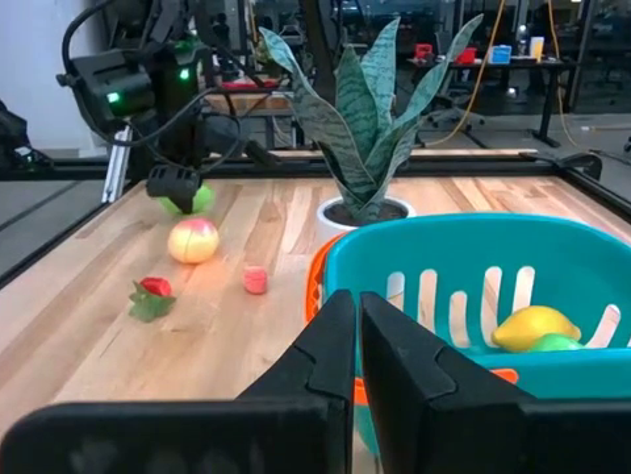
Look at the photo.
[INFO] the spot at <594, 86> z distance from camera: 3562 millimeters
[INFO] the spot at <504, 58> vs the spot at <375, 178> farther: the spot at <504, 58>
[INFO] depth at the spot at <33, 165>: 699 millimeters
